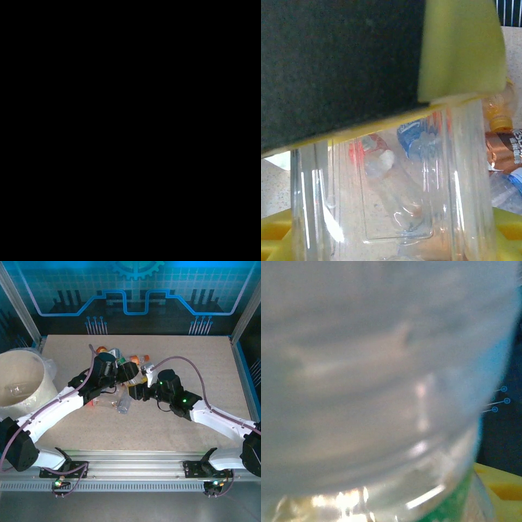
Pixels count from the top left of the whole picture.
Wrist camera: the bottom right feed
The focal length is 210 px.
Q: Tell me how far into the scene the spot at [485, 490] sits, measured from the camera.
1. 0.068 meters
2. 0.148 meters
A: 1.
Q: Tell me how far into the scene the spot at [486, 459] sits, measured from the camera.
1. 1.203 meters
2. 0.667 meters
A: 2.
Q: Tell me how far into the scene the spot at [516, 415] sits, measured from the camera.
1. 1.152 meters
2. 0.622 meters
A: 2.
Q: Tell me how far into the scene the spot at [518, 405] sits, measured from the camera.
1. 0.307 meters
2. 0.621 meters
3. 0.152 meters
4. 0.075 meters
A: 2.
